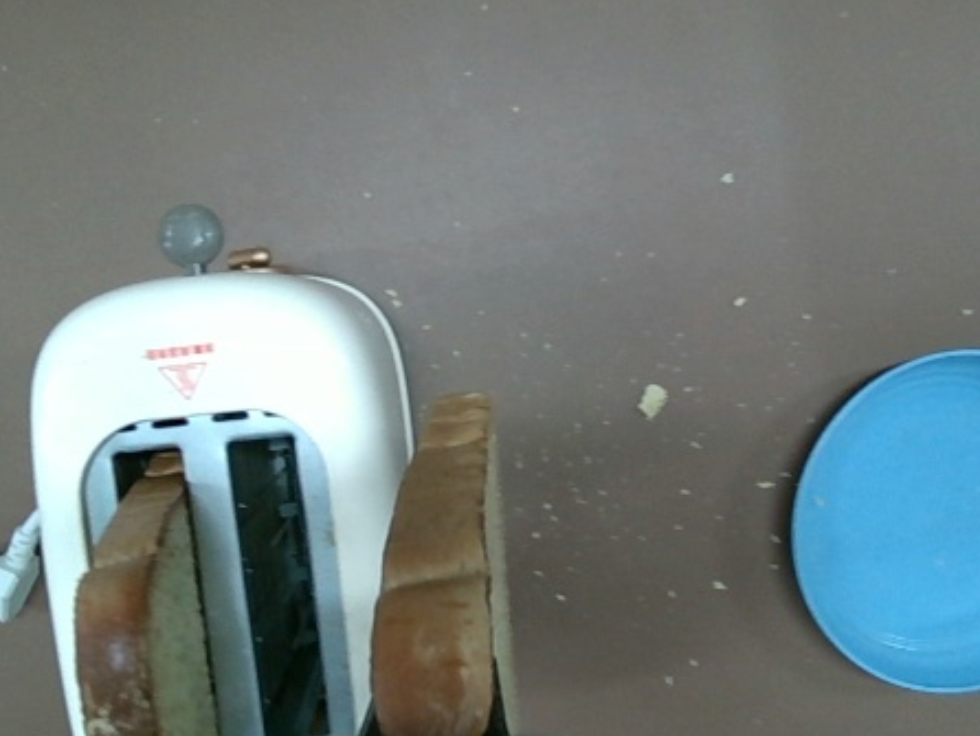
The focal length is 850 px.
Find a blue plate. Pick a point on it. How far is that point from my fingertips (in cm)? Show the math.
Where the fingertips would meet: at (441, 702), depth ≈ 16.4 cm
Blue plate: at (959, 526), depth ≈ 49.8 cm
Ahead = object depth − fingertip depth = 49.8 − 16.4 = 33.4 cm
Right of the fingertips ≈ 28.4 cm
Down from the fingertips ≈ 2.3 cm
Total distance = √(ahead² + right² + down²) = √(33.4² + 28.4² + 2.3²) = 43.9 cm
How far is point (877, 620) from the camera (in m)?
0.50
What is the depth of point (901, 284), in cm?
48.9
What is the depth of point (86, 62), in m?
0.45
